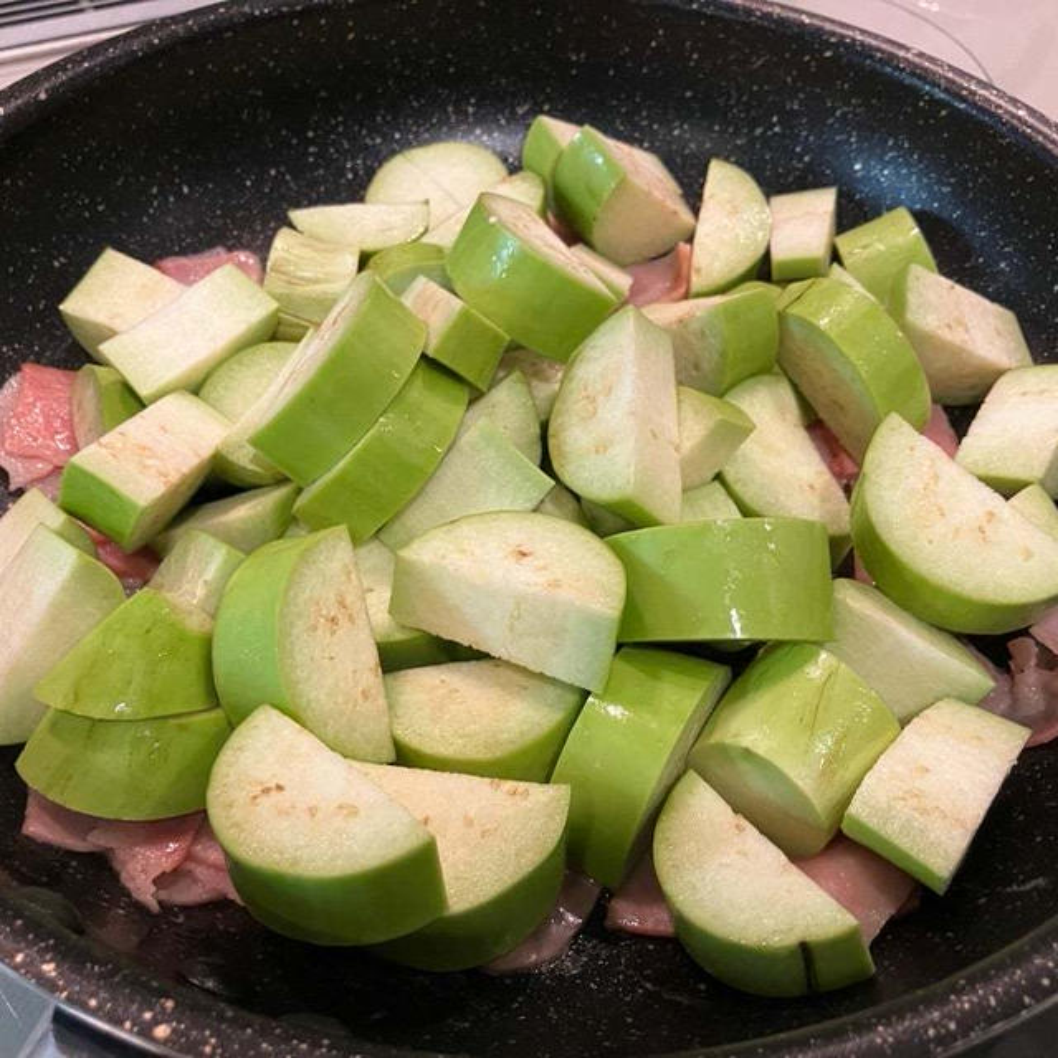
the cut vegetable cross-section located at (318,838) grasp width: 3.5 cm
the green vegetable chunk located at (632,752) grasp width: 2.4 cm
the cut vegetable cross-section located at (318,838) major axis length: 5.2 cm
